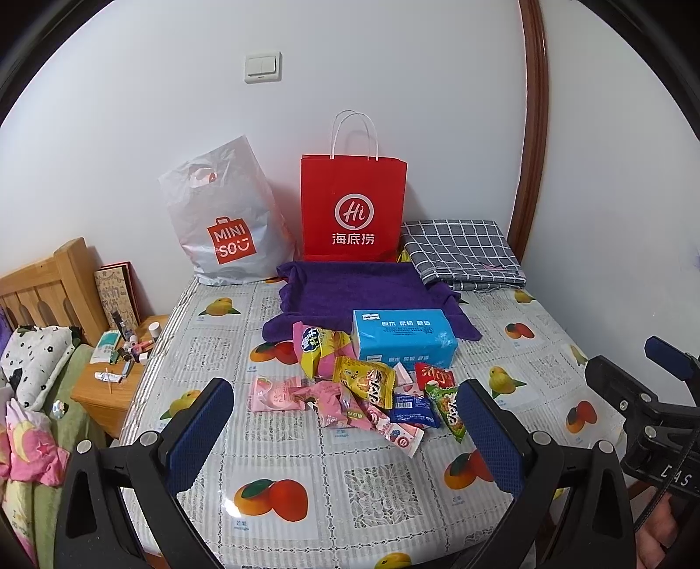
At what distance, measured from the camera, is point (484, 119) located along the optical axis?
0.565 metres

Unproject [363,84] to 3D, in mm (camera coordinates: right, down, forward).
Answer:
(45, -539, 498)

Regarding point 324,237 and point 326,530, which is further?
point 324,237

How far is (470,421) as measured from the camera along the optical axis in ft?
0.301

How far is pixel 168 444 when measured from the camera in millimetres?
60

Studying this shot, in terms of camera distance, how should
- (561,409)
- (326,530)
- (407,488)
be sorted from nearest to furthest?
1. (326,530)
2. (407,488)
3. (561,409)

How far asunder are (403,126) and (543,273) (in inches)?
24.29

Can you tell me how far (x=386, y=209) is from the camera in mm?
564

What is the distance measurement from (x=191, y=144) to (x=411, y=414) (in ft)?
2.441

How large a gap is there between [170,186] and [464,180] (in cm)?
76.0

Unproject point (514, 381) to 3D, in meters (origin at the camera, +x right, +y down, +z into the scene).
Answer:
(0.288, 0.133, 0.379)

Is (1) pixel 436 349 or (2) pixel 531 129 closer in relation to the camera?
(1) pixel 436 349

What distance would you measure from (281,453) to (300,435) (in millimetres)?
35

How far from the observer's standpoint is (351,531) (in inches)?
8.14

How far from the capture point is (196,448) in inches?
2.80

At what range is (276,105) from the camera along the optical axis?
0.502m

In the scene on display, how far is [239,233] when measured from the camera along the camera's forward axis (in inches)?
20.41
